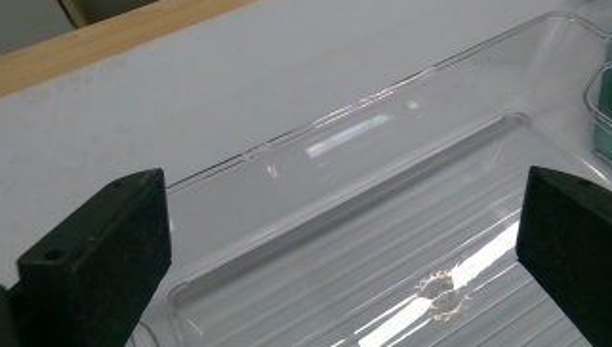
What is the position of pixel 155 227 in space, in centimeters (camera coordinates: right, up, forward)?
(-3.3, -1.2, 8.9)

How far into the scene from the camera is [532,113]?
278 mm

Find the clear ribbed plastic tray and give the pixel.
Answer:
(391,250)

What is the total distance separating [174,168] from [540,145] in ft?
0.778

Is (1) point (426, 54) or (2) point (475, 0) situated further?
(2) point (475, 0)

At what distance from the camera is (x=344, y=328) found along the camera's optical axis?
0.208m

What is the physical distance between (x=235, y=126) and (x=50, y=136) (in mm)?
140

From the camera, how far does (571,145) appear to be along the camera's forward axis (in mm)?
260

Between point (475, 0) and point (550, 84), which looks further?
point (475, 0)

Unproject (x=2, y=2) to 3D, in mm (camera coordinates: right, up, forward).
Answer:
(-863, 486, 1144)

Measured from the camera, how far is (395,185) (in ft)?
0.831

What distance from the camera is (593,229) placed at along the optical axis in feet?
0.252

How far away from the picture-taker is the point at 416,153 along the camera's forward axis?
0.873ft

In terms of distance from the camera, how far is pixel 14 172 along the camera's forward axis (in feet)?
0.936

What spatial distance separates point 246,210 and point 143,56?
188 millimetres

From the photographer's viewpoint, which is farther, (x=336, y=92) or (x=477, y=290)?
(x=336, y=92)

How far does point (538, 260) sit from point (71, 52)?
0.420m

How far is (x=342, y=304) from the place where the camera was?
0.215 meters
